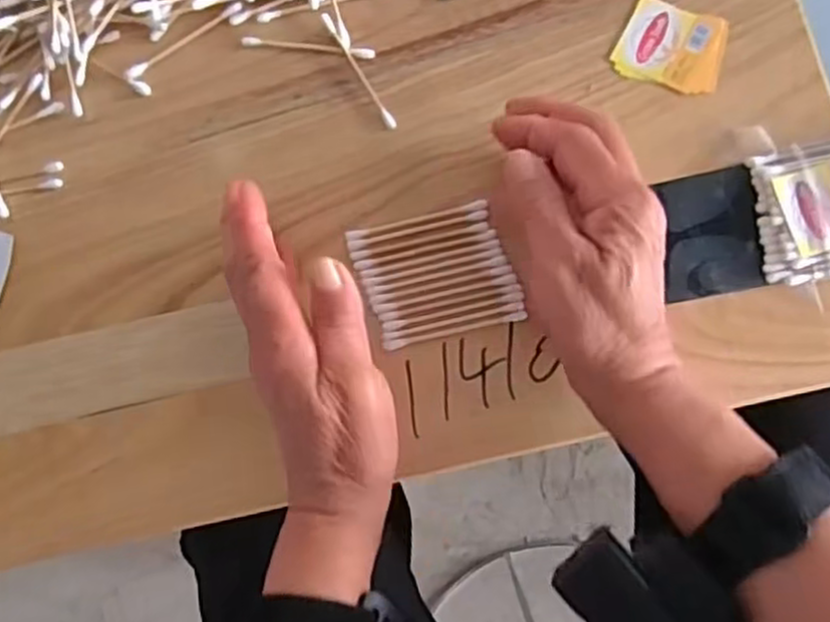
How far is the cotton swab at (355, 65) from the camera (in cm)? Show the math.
Opposite edges: (327, 12), (397, 127)
Actual span ≈ 7.0 cm
Span in the image = √((397 − 327)² + (127 − 12)²) = 135 px
Focal length ≈ 760 px
Distance from the camera = focal length × actual span ÷ span in the image = 760 × 7.0 ÷ 135 = 39.4 cm
